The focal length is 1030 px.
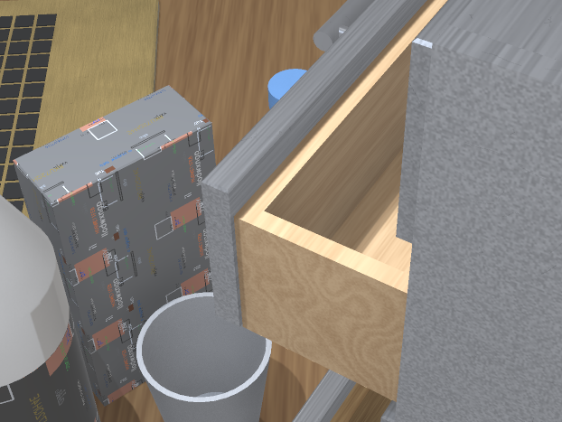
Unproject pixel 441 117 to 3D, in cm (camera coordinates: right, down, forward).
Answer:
(4.2, -2.4, 26.8)

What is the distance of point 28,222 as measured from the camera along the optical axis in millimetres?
451

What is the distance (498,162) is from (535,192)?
0.040ft

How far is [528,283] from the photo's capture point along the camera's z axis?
290mm

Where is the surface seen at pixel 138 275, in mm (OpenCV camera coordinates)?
(-79, 36, 570)

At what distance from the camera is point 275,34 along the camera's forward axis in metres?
0.88

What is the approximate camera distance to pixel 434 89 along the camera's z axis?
0.26 m

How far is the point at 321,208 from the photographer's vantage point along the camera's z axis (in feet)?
1.40

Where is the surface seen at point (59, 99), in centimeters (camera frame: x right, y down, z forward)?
(-17.5, -8.8, 80.9)

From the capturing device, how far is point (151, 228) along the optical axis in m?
0.55

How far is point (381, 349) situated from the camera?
0.38 m

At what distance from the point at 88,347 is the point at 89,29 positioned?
1.235 feet

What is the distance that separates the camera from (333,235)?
454 mm

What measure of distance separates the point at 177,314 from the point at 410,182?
0.29 meters

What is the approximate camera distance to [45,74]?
32.68 inches
